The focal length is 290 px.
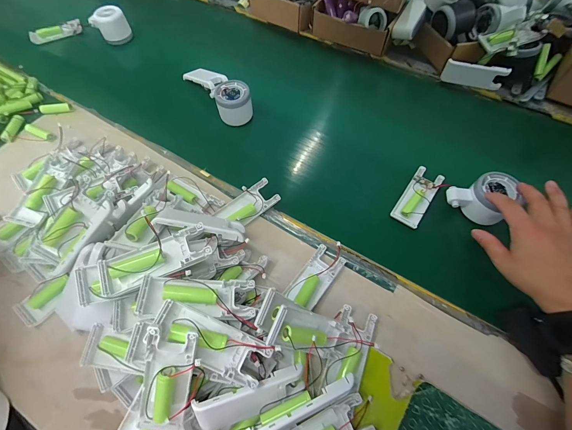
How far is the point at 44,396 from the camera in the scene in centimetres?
31.5

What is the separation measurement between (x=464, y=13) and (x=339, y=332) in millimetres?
621

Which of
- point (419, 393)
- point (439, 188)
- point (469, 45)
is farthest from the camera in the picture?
point (469, 45)

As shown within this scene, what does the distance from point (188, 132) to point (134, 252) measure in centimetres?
89.9

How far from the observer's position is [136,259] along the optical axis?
0.29m

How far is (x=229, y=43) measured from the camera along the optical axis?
2.690ft

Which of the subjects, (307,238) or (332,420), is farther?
(307,238)

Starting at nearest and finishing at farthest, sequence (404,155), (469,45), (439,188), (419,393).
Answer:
(419,393) → (439,188) → (469,45) → (404,155)

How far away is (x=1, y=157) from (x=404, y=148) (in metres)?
0.78

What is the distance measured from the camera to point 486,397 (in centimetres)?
30.1

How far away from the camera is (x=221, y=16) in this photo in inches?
31.00

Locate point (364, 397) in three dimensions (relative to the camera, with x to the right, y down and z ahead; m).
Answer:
(0.083, 0.193, 0.308)

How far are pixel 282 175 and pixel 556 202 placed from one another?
2.922 feet

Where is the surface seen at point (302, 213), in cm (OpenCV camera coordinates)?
(6.7, -0.7, 117.0)

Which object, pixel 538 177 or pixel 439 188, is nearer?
pixel 439 188

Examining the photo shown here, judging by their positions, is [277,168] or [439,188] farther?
[277,168]

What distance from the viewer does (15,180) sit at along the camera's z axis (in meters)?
0.44

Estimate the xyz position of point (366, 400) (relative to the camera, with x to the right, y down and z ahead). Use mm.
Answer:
(84, 193, 303)

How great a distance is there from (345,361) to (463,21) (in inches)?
24.79

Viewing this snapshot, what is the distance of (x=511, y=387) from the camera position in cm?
30.4

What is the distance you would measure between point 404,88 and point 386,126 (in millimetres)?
101

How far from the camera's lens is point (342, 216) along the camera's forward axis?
1042 millimetres

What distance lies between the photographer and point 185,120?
108.5cm
